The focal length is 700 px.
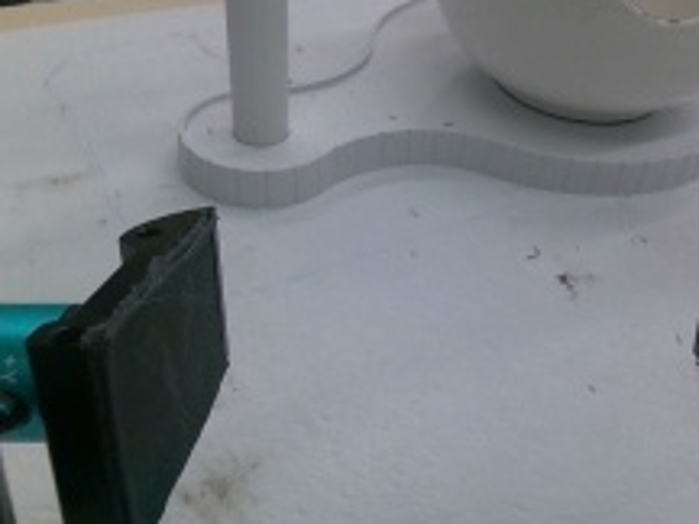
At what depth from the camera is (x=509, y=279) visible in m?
0.229

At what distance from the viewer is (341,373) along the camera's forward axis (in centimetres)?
19.7

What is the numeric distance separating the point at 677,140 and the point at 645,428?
0.141 meters

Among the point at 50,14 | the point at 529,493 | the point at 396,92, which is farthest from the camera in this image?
the point at 50,14

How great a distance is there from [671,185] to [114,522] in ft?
0.836

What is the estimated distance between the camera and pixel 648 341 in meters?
0.211

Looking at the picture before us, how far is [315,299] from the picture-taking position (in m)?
0.218

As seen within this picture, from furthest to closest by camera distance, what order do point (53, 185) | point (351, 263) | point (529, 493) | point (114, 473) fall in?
point (53, 185) > point (351, 263) > point (529, 493) > point (114, 473)

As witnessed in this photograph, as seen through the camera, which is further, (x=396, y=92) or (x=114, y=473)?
(x=396, y=92)

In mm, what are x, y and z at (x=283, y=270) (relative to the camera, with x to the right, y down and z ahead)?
(-21, 2, 227)

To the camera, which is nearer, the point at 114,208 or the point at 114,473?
the point at 114,473

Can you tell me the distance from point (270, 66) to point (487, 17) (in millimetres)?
80

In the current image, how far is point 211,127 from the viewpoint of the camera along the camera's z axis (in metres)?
0.261

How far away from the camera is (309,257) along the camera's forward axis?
232 millimetres

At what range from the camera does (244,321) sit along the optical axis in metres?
0.210

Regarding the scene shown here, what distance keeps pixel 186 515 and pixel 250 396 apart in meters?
0.036

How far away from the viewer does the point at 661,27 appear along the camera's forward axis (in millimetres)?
221

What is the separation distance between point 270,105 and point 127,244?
15.8cm

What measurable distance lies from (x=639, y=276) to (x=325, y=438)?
12.4 cm

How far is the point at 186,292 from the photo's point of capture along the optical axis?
0.095 meters

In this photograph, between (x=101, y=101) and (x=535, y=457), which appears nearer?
(x=535, y=457)

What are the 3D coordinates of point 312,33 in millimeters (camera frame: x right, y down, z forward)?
(-17, -110, 339)

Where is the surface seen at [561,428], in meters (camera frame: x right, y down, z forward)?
(0.057, 0.045, 0.186)
